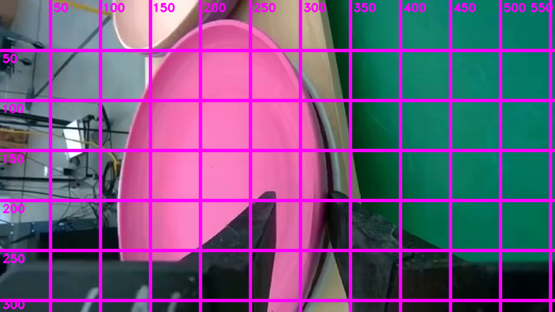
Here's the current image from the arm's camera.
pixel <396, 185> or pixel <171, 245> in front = pixel <396, 185>
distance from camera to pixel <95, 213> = 7.3 feet
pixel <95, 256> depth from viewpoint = 6.3 feet
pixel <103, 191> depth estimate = 7.4 feet
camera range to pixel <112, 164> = 7.5 feet
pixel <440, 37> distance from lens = 0.5 feet
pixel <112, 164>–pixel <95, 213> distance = 1.4 feet
